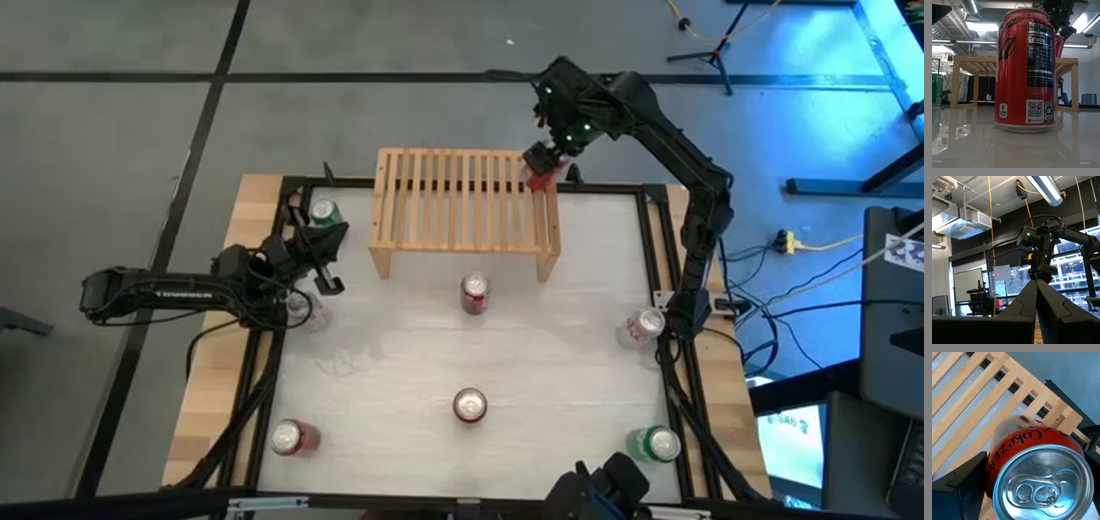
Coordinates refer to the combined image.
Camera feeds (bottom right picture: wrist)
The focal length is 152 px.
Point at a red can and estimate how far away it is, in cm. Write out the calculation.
Location: (1037, 473)
Edges: (986, 467), (1090, 467)
Apparent size = 1090 - 986 = 104 px
Actual size: about 5.8 cm
Depth = focal length * actual size / apparent size = 152 * 5.8 / 104 = 8.5 cm
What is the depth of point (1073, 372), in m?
1.26
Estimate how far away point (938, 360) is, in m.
0.22
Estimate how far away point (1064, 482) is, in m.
0.08
